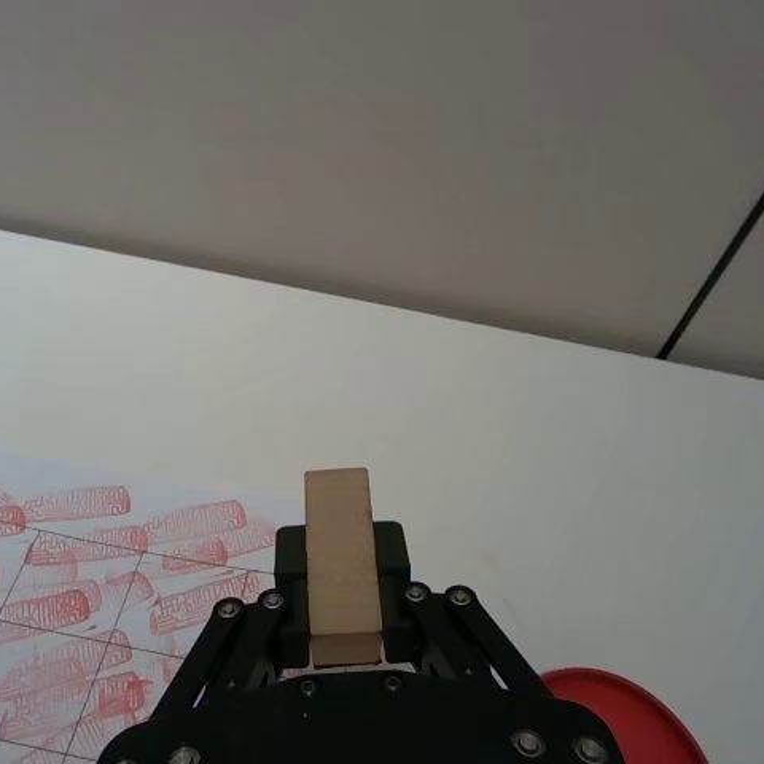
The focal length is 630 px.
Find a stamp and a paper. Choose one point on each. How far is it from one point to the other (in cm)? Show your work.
Stamp: at (89, 502), depth ≈ 23.7 cm
Paper: at (11, 605), depth ≈ 21.4 cm
Offset in the image plane ≈ 3.6 cm
Depth offset = 23.7 - 21.4 = 2.3 cm
Straight-line distance = sqrt(offset in the image plane^2 + depth offset^2) = sqrt(3.6^2 + 2.3^2) = 4.3 cm
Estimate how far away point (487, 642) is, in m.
0.134
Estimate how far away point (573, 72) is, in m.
0.213
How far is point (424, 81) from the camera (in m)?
0.228
